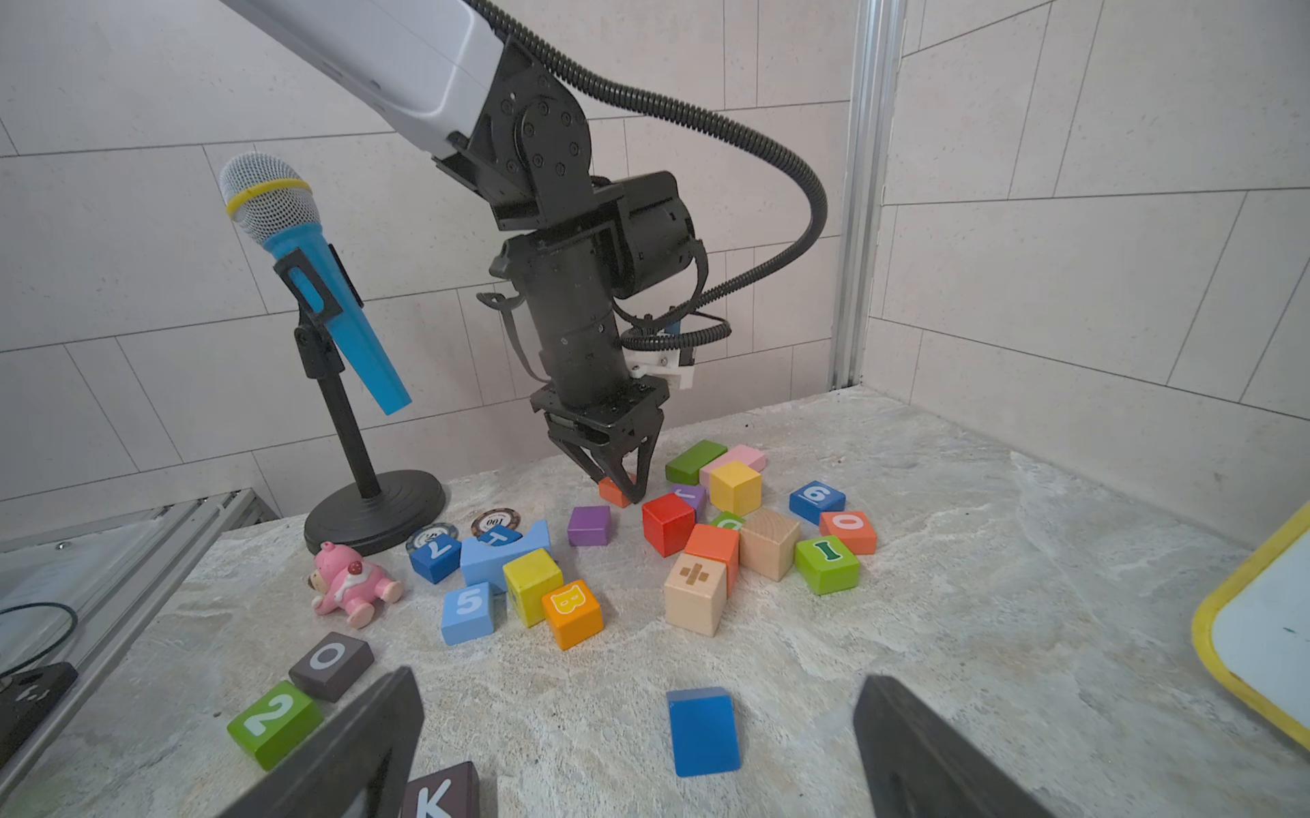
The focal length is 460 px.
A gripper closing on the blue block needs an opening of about 3.1 cm.
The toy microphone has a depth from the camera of 32.5 cm.
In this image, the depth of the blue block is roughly 21.9 cm.
